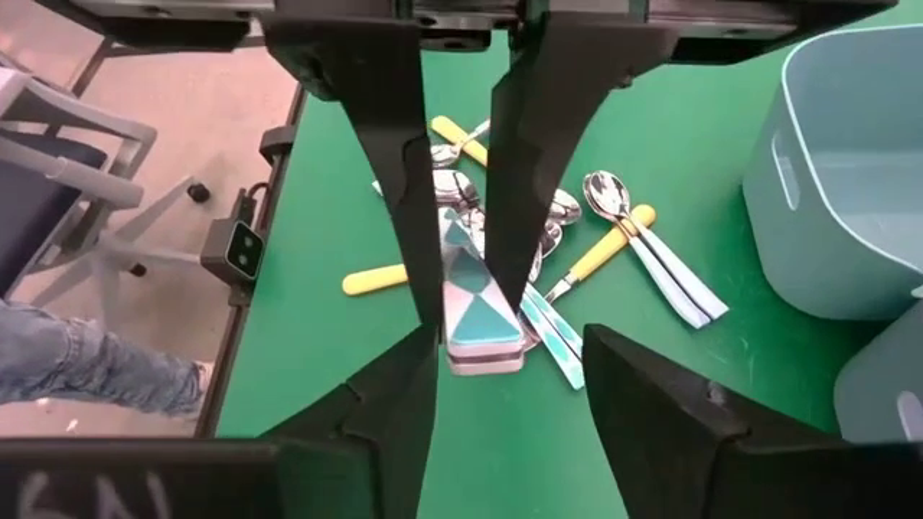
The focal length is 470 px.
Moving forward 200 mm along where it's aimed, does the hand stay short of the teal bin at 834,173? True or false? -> True.
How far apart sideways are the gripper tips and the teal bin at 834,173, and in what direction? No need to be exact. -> Just about 305 mm to the right.
